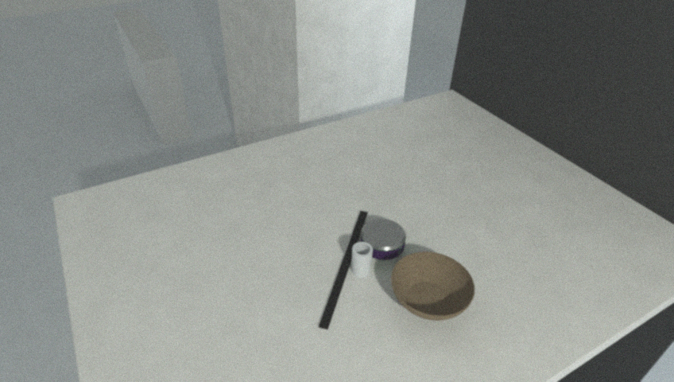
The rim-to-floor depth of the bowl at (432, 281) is 4 centimetres.
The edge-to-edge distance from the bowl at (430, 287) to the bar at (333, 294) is 9 centimetres.
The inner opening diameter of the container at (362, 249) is 3 centimetres.
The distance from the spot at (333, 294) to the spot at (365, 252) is 10 centimetres.
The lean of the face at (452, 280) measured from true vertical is 43°.
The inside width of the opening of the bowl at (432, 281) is 13 centimetres.
